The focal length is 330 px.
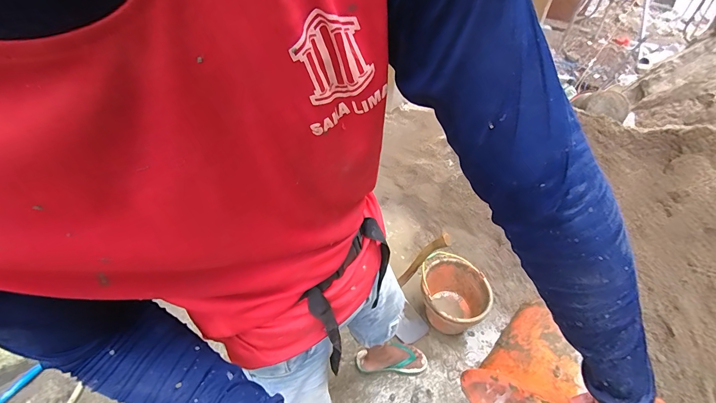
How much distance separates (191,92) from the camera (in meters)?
0.191

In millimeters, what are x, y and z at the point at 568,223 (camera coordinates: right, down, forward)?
(167, 17, 263)

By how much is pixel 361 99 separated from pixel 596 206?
0.653 feet

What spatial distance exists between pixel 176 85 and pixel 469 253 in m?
1.653

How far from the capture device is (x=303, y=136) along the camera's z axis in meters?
0.252

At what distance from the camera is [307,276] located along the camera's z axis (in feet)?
1.257

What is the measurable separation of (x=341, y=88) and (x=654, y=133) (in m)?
1.812

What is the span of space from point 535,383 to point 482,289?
87.4 centimetres

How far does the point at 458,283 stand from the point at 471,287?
0.221 feet

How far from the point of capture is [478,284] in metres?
1.332

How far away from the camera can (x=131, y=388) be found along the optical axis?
32.6 cm

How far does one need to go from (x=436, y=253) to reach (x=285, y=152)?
1.245 meters

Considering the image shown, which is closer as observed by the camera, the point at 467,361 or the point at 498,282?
the point at 467,361

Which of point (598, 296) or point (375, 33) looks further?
point (598, 296)

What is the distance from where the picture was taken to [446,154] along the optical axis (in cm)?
216.0

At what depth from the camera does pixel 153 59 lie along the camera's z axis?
0.563ft

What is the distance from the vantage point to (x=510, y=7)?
0.212 m

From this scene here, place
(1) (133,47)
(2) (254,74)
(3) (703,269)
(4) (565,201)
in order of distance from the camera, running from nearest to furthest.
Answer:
1. (1) (133,47)
2. (2) (254,74)
3. (4) (565,201)
4. (3) (703,269)

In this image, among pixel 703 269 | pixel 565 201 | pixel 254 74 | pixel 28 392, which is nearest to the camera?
pixel 254 74

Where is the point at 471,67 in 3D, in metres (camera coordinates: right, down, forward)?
(0.076, -0.090, 0.225)

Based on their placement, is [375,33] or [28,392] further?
[28,392]

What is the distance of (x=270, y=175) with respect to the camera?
26.4 cm

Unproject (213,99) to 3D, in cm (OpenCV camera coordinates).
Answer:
(-8.7, -6.2, 20.0)
